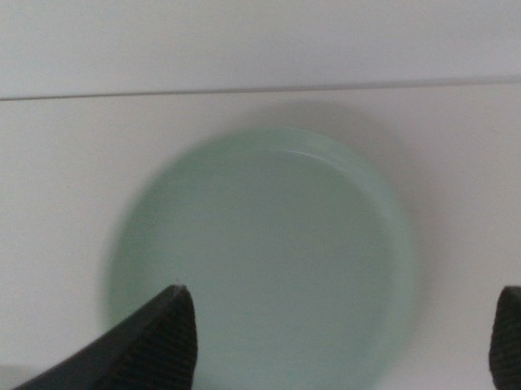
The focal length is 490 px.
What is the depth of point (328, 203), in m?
0.306
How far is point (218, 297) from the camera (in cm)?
30.3
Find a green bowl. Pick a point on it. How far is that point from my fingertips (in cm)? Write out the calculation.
Where the fingertips would meet: pixel (343, 324), depth ≈ 11.9 cm
Green bowl: pixel (268, 225), depth ≈ 30.7 cm
Ahead = object depth - fingertip depth = 30.7 - 11.9 = 18.8 cm
Right of the fingertips ≈ -3.6 cm
Down from the fingertips ≈ -1.2 cm
Straight-line distance = sqrt(ahead^2 + right^2 + down^2) = sqrt(18.8^2 + (-3.6)^2 + (-1.2)^2) = 19.2 cm
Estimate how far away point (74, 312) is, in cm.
30.8
